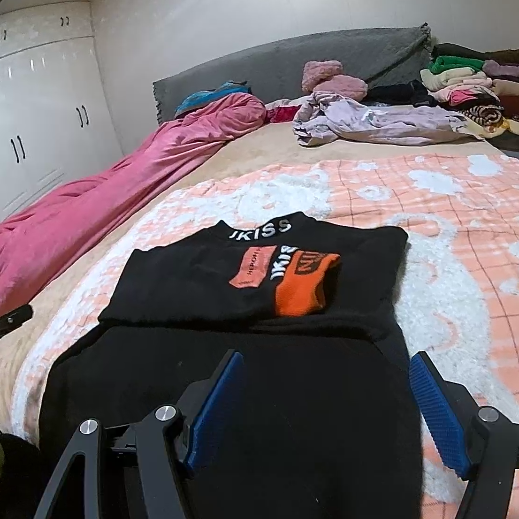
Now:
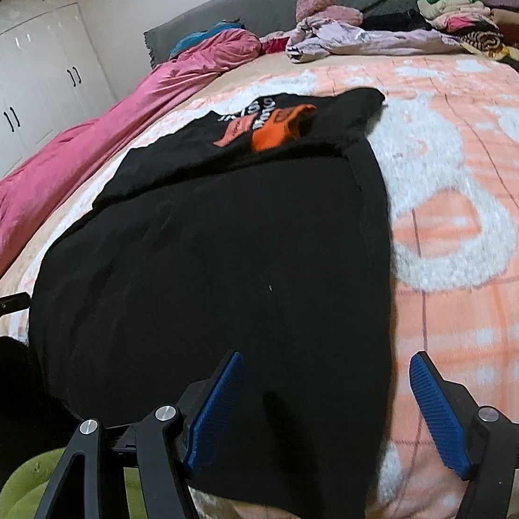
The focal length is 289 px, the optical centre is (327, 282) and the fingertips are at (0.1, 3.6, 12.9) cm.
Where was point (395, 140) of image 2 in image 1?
[425, 317]
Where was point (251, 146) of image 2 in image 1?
[275, 309]
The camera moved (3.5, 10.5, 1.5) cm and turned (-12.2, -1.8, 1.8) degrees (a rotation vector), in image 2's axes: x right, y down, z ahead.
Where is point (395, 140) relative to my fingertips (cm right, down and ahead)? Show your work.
Match in image 1: (425, 317)
Lens distortion: too large to triangulate
Depth by eye ≈ 23.4 cm
Right of the camera ≈ 6.2 cm
Down from the camera ≈ -13.0 cm
From the fingertips = (right, down, depth) − fingertips = (6.2, -13.0, 23.4) − (0.1, 3.6, 12.9) = (6.1, -16.6, 10.5) cm
If I closed now, would that point be between the fingertips? no
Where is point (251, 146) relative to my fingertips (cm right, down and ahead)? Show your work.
Match in image 1: (275, 309)
Lens distortion: too large to triangulate
Depth by eye ≈ 26.0 cm
Right of the camera ≈ -7.6 cm
Down from the camera ≈ -13.8 cm
From the fingertips = (right, down, depth) − fingertips = (-7.6, -13.8, 26.0) − (0.1, 3.6, 12.9) = (-7.7, -17.4, 13.1) cm
If I closed now, would that point be between the fingertips? no
